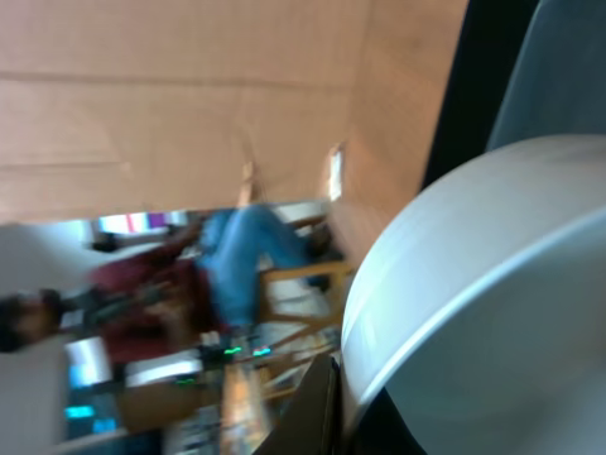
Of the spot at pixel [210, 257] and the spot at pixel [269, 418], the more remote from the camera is the spot at pixel [210, 257].
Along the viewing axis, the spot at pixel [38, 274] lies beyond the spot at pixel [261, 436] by 2.25 m.
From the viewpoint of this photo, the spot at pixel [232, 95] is 0.41 m away.
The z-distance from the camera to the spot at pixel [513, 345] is 0.13 m.
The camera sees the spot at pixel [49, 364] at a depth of 3.76 m.
